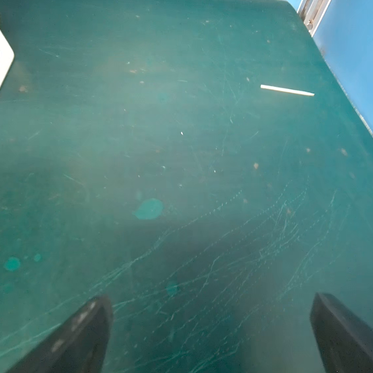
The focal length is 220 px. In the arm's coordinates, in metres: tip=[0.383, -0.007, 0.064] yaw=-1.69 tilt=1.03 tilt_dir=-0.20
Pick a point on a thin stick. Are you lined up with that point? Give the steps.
Thin stick: at (286, 90)
Where the gripper would land if it went straight down: (198, 320)
Gap right in the picture ≈ 0.094 m
Gap up in the picture ≈ 0.218 m
Picture right, in the arm's axes = (cos(yaw), sin(yaw)) = (cos(-1.69), sin(-1.69)) = (-0.119, -0.993)
Picture up, in the arm's axes = (-sin(yaw), cos(yaw)) = (0.993, -0.119)
Move = gap right × picture right + gap up × picture up = 0.094 × (-0.119, -0.993) + 0.218 × (0.993, -0.119) = (0.205, -0.119) m
Goal = tip + move = (0.383, -0.007) + (0.205, -0.119) = (0.588, -0.126) m
Length of the move = √(0.205² + (-0.119)²) = 0.237 m
Lined up (within 0.02 m)? 0.237 ≥ 0.02, so no
